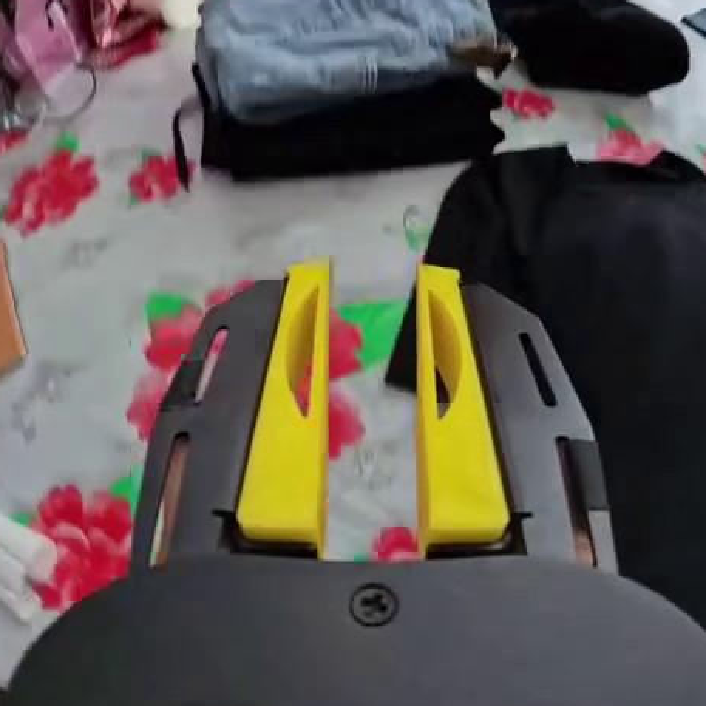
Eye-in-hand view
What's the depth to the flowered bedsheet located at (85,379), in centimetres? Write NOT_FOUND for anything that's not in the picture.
41.1
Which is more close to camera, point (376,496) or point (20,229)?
point (376,496)
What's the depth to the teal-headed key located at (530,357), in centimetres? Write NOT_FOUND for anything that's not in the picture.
NOT_FOUND
